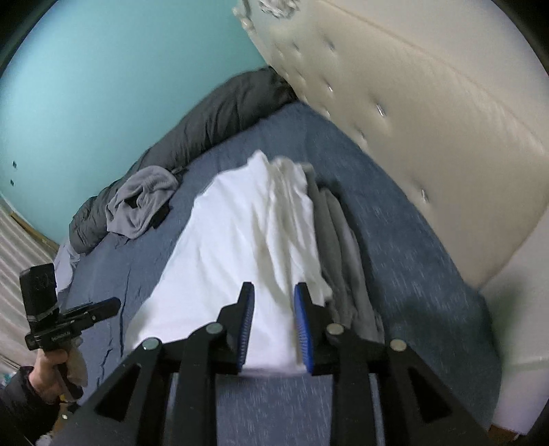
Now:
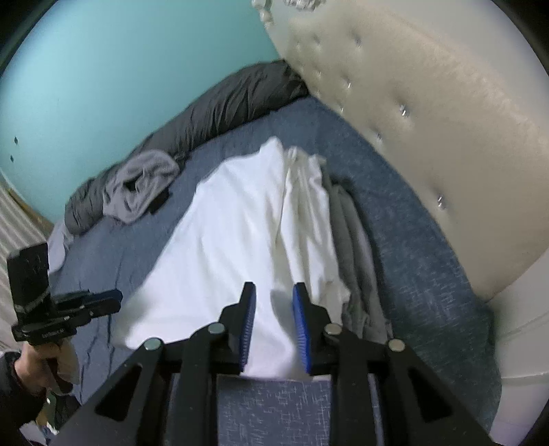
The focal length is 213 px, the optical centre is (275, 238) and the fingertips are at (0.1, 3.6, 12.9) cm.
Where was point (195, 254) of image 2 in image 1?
[195, 264]
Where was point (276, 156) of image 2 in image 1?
[261, 169]
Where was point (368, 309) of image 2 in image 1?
[356, 304]
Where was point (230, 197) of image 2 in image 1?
[223, 209]
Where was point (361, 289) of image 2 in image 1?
[349, 286]
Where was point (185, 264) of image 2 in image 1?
[187, 274]
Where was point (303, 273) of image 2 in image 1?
[286, 276]
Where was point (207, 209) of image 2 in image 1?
[204, 221]
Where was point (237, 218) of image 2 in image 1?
[229, 228]
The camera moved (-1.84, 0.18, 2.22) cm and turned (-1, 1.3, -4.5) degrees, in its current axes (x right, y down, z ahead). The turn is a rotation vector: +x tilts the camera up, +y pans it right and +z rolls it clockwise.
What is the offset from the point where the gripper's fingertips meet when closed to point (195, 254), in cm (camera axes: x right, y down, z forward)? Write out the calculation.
In image 1: (195, 264)
Lens distortion: small
Corrected for the turn = (195, 264) rotated by (1, -1.3, 4.5) degrees = (188, 254)
Parallax in x = 188 − 195 = -7 px, too small to triangulate
Depth ≈ 21.7 cm
Right of the camera ≈ -8.7 cm
Down from the camera ≈ 1.7 cm
Offset = (right, down, depth) − fingertips = (-8.7, 1.7, 21.7) − (0.1, 3.6, 12.9) = (-8.8, -1.9, 8.8) cm
Between the fingers? no
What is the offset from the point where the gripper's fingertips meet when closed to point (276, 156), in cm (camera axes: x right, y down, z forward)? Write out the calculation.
In image 1: (261, 169)
Lens distortion: too large to triangulate
Depth ≈ 25.1 cm
Right of the camera ≈ 0.1 cm
Down from the camera ≈ -10.1 cm
Offset = (right, down, depth) − fingertips = (0.1, -10.1, 25.1) − (0.1, 3.6, 12.9) = (0.0, -13.7, 12.2) cm
Between the fingers? no
